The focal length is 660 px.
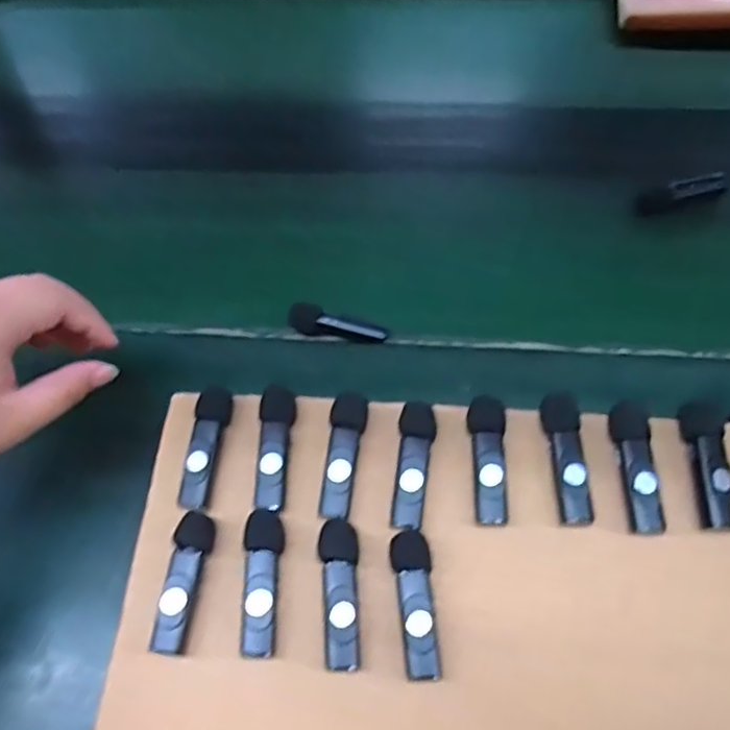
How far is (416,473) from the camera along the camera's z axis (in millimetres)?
319

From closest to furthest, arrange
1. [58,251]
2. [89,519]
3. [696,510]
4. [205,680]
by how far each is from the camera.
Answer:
[205,680] < [696,510] < [89,519] < [58,251]

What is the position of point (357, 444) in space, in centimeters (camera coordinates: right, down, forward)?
(-0.4, 4.1, 33.2)

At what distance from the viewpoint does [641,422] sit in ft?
1.095

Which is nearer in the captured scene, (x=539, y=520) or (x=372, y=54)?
(x=539, y=520)

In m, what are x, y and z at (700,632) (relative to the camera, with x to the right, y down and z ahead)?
(0.150, 0.120, 0.297)

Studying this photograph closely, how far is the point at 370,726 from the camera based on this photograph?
11.21 inches

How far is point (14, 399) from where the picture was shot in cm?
30.3

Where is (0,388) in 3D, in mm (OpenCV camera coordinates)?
(-169, 11, 298)

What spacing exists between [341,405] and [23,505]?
205mm

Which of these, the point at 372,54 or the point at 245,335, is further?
the point at 372,54

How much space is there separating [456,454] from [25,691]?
30.2cm

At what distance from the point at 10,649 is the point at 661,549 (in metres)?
0.369

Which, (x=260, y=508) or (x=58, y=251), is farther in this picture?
(x=58, y=251)

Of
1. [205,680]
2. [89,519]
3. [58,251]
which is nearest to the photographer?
[205,680]

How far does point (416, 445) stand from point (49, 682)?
0.281 meters

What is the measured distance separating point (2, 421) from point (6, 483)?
0.092 metres

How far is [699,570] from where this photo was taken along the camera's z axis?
1.007 ft

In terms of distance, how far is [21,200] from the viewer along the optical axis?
71.3 centimetres

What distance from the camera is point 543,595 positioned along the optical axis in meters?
0.309

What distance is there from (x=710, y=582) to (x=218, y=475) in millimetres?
240

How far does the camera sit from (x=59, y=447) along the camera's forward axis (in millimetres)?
394

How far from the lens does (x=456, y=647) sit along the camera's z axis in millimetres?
301
